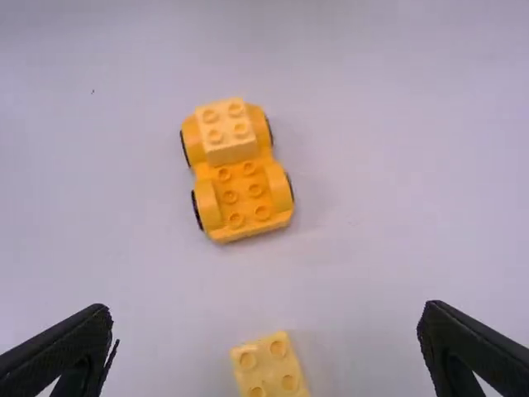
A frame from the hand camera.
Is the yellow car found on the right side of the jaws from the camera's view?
No.
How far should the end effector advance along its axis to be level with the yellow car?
About 11.4 cm, forward only.
